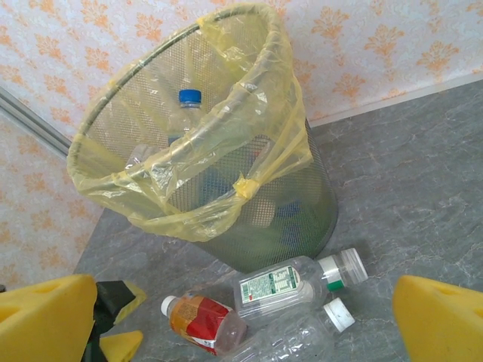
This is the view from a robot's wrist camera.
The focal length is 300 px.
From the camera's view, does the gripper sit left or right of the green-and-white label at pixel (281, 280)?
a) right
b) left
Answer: b) left
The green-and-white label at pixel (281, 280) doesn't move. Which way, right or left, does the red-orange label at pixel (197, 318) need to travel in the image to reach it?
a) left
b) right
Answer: b) right
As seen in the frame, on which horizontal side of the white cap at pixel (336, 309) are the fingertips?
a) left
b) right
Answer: a) left
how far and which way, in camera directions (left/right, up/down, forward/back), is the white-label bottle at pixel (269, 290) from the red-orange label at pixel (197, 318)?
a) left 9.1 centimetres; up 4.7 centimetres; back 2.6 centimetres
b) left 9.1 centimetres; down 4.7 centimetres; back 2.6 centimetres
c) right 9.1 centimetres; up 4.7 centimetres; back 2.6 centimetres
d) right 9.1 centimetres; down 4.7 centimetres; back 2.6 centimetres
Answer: c) right 9.1 centimetres; up 4.7 centimetres; back 2.6 centimetres
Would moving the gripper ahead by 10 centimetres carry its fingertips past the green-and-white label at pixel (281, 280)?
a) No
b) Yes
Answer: a) No
